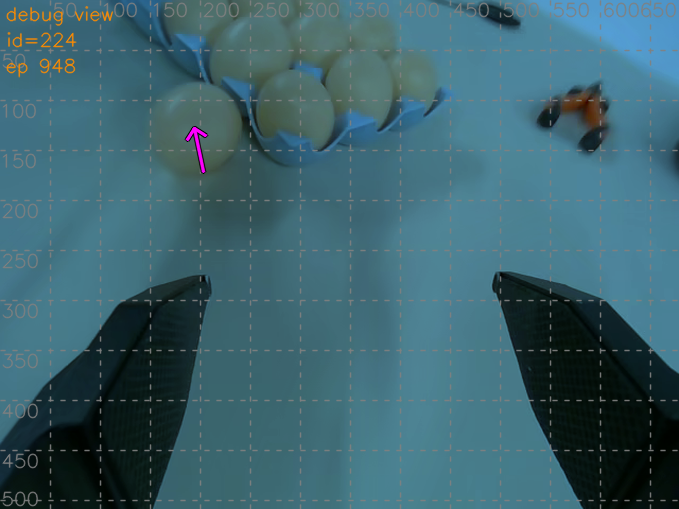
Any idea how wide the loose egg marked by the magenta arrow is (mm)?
43 mm
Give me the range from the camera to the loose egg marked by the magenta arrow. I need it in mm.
189 mm
